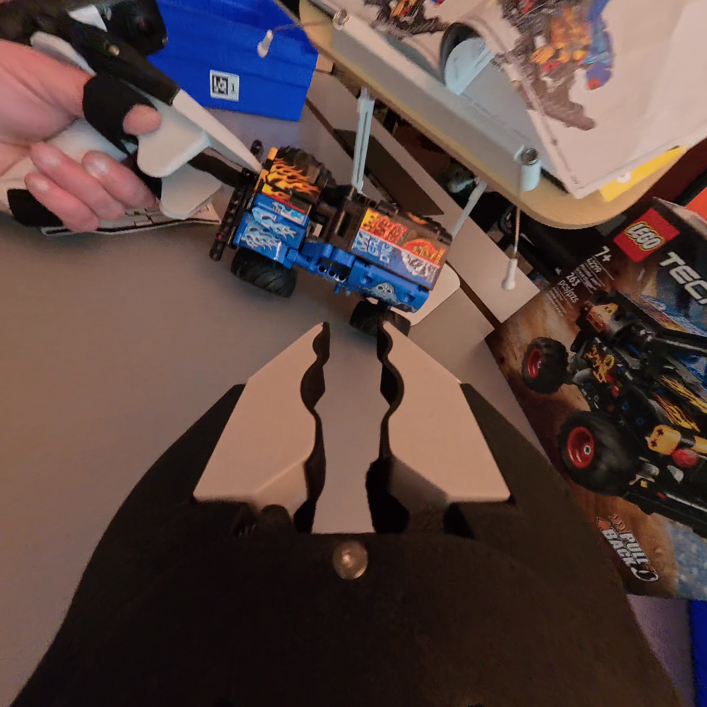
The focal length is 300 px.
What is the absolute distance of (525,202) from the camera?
231 millimetres

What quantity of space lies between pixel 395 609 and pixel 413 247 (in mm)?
221

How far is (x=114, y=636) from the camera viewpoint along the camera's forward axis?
41 mm

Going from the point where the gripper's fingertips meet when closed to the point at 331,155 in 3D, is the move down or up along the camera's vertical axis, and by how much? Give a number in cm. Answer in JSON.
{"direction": "up", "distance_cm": 31.7}

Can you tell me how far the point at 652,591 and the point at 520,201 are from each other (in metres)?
0.321

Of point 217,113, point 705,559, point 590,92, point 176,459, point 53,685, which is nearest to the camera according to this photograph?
point 53,685

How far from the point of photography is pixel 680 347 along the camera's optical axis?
0.214 meters

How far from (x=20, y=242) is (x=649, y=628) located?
0.591 m

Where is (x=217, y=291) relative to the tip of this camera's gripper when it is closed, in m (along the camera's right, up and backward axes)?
(-0.126, 0.043, -0.120)

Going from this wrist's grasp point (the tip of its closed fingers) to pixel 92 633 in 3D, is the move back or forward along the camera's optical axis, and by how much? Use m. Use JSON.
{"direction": "back", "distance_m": 0.108}

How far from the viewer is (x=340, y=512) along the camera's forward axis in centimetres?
20.8

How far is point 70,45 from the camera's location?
0.187 m

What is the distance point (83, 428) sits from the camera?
183mm

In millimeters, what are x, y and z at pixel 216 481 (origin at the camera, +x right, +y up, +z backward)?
(-30, -28, -65)

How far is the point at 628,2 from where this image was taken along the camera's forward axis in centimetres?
16.3

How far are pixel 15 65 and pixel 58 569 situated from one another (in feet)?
0.909

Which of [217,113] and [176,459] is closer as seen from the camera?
[176,459]

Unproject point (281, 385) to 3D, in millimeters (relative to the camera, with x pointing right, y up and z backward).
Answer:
(-22, -10, -92)

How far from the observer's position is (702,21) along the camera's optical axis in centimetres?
16.2

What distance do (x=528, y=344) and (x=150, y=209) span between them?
412 millimetres

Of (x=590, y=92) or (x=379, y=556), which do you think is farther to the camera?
(x=590, y=92)

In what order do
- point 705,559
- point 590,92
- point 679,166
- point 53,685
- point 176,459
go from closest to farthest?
point 53,685 < point 176,459 < point 590,92 < point 705,559 < point 679,166

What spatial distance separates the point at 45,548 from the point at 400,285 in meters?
0.259

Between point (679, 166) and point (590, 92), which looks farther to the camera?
point (679, 166)

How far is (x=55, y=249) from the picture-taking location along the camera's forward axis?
239 millimetres

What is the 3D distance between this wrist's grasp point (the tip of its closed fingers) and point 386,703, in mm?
130

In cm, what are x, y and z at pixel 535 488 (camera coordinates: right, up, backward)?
(4.0, -2.9, -6.4)
